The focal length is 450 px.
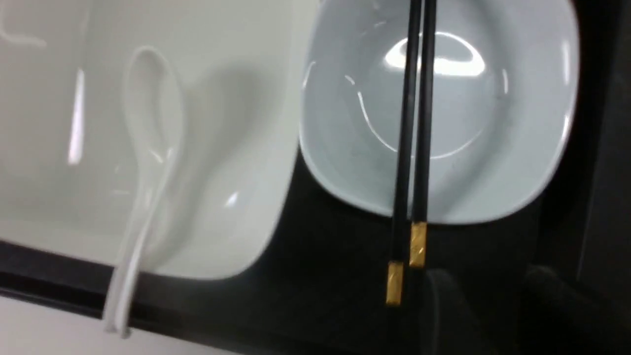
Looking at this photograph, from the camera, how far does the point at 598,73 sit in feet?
0.666

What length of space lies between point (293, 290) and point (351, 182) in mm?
77

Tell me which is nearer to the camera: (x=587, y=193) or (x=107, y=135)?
(x=587, y=193)

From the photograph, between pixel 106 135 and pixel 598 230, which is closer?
pixel 598 230

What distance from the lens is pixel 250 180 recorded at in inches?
9.57

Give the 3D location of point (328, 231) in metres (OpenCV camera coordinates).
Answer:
(0.002, 0.026, 0.248)

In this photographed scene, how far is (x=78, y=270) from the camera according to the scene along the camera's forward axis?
28.3cm

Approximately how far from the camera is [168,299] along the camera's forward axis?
27.1cm

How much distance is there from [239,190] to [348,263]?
2.85 inches

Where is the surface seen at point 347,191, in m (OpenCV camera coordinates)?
(0.011, 0.003, 0.212)

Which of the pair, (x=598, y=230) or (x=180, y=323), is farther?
(x=180, y=323)

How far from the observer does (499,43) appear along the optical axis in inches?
8.50

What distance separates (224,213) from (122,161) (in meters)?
0.071

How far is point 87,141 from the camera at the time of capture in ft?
0.879

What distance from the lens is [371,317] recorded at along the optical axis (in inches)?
9.63

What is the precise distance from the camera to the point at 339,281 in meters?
0.248

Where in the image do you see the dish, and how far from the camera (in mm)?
[492,162], 214 mm

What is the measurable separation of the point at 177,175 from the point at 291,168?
0.074m
